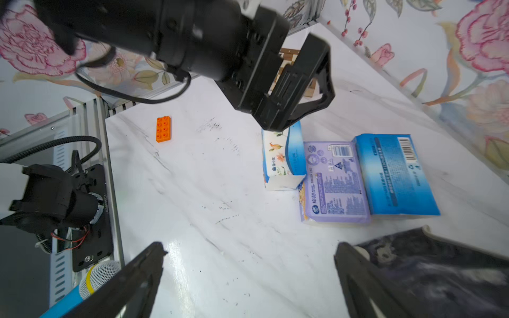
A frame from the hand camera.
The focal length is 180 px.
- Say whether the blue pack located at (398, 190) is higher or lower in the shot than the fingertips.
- Higher
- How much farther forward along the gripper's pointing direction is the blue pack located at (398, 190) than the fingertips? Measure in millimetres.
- ~164 millimetres
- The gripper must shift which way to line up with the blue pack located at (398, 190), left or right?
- Right
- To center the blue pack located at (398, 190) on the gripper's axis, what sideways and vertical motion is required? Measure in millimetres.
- 234 millimetres right, 87 millimetres down
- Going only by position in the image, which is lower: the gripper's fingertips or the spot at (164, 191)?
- The gripper's fingertips
